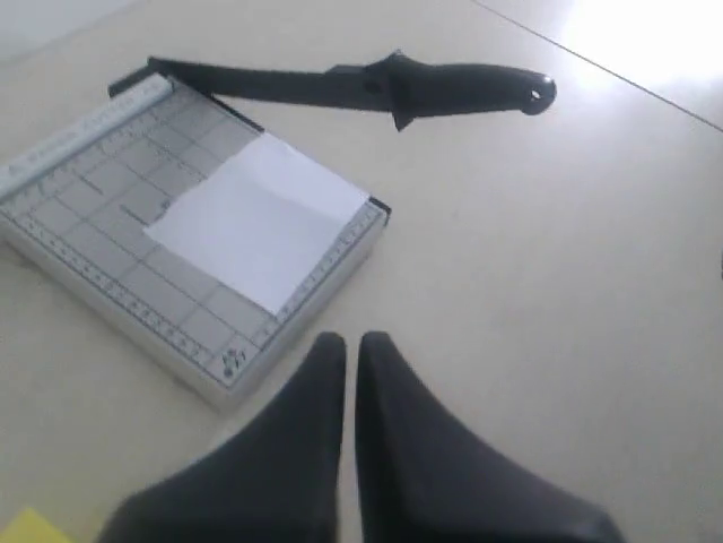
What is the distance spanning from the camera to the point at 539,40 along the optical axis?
2.170ft

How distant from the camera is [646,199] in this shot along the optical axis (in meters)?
0.521

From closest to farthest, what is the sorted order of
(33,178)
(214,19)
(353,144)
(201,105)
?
(33,178), (201,105), (353,144), (214,19)

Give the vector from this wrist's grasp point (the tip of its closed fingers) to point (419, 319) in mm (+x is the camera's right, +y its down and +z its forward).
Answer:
(50, 26, 285)

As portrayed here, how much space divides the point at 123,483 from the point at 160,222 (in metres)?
0.165

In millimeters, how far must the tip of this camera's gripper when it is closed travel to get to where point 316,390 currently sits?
33

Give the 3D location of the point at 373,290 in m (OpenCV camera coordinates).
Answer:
(0.015, 0.033, 0.416)

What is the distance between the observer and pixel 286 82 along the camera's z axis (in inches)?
15.48

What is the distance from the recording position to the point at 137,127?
0.426 meters

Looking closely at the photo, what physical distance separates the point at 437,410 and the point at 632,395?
37.1 centimetres

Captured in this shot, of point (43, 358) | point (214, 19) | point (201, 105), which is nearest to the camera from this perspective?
point (43, 358)

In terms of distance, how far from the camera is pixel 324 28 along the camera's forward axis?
1.987ft

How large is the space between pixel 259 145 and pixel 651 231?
0.356 metres

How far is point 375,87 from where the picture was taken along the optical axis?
1.150 ft

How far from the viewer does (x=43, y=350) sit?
354 millimetres

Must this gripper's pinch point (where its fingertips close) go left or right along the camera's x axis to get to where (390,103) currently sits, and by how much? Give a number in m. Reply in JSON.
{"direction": "right", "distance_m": 0.024}

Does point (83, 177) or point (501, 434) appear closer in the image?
point (501, 434)

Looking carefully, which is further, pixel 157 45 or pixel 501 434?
pixel 157 45

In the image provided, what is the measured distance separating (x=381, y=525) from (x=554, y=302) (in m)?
0.390

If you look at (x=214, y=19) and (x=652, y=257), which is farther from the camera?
(x=214, y=19)

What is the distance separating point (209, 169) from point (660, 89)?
0.528m

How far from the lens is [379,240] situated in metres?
0.445

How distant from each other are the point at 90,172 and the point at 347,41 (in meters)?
0.322

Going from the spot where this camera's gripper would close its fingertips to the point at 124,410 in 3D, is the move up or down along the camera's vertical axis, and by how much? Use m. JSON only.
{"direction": "down", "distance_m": 0.072}

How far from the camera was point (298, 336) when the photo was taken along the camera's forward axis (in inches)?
14.74

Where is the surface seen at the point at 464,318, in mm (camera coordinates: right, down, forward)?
(84, 54, 413)

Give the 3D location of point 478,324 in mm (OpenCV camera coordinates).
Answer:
(94, 58, 412)
